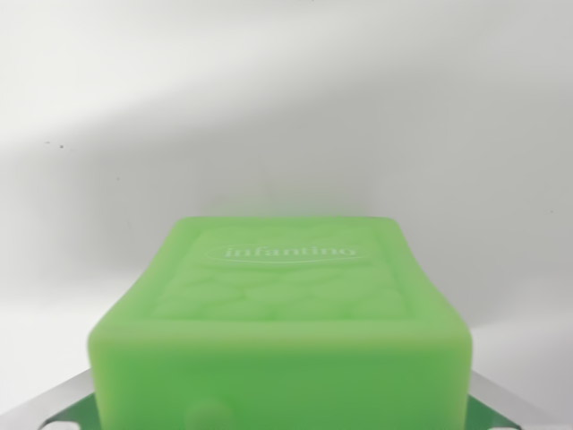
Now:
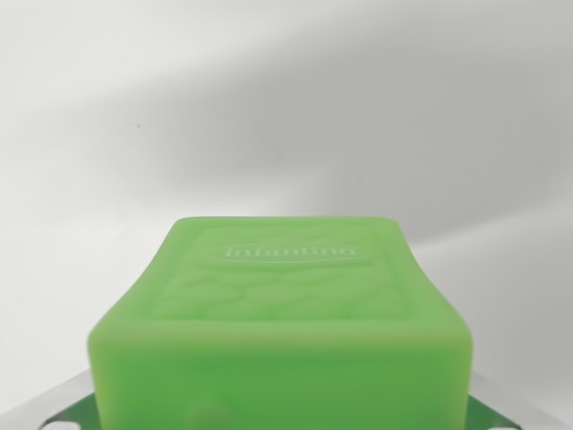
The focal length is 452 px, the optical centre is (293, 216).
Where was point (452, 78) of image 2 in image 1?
[532, 77]
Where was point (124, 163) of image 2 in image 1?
[44, 200]
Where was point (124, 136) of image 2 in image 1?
[42, 161]
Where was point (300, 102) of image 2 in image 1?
[301, 112]
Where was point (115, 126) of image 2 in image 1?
[27, 147]
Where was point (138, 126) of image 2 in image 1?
[61, 147]
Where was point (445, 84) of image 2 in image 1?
[521, 86]
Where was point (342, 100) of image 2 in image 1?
[364, 110]
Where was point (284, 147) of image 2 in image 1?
[277, 178]
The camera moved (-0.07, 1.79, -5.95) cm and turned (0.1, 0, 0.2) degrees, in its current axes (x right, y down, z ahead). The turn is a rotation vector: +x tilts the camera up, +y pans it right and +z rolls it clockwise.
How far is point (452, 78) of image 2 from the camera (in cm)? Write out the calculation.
In image 1: (532, 77)
Lens distortion: small
Corrected for the turn = (532, 77) rotated by (-0.1, 0, -0.2) degrees = (531, 77)
Shift in x = 531 - 452 = 79 px
Pixels from centre = 531 - 293 = 238 px
Depth = (focal length * move right - pixels from centre * move ahead) / shift = (452 * (-0.07) - 238 * (-5.95)) / 79 = (-31.64 - (-1416.1)) / 79 = 1384.46 / 79 = 17.5 cm
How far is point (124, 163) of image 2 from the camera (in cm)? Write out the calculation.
In image 1: (44, 200)
Lens distortion: small
Corrected for the turn = (44, 200) rotated by (-0.1, 0, -0.2) degrees = (44, 202)
Shift in x = 44 - 124 = -80 px
Pixels from centre = 44 - 293 = -249 px
Depth = (focal length * move right - pixels from centre * move ahead) / shift = (452 * (-0.07) - (-249) * (-5.95)) / (-80) = (-31.64 - 1481.55) / (-80) = -1513.19 / (-80) = 18.9 cm
